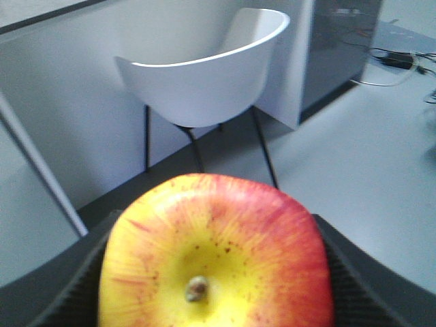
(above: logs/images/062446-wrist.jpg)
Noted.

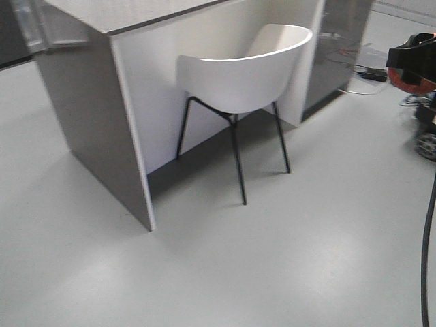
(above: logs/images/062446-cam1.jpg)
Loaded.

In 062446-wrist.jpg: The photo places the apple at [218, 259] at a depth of 0.3 feet.
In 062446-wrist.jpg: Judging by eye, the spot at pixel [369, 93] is 6.6 feet from the camera.
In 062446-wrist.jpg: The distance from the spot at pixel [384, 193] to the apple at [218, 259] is 5.2 feet.
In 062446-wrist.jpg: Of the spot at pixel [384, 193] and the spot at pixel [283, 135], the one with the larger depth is the spot at pixel [283, 135].
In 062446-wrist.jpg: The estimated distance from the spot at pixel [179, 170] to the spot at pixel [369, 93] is 4.1 feet.
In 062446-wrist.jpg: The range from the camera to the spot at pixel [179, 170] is 5.3 feet.
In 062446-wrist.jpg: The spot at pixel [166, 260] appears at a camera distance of 0.3 feet.
